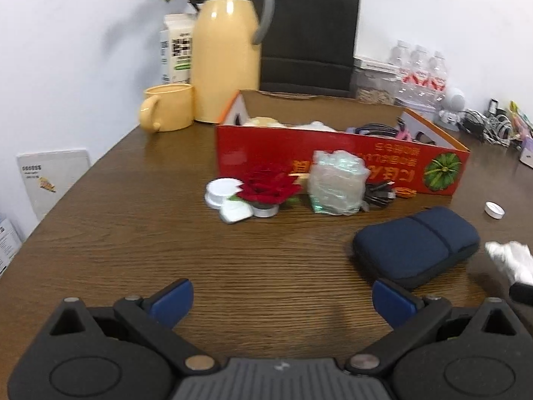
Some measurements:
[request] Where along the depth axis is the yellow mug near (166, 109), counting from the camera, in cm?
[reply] Roughly 45.2cm.
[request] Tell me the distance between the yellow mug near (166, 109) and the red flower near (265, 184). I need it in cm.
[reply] Looks like 31.3cm.
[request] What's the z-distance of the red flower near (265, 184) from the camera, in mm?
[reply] I'd estimate 261mm.
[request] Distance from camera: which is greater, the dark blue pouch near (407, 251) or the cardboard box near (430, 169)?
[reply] The cardboard box, it's more distant.
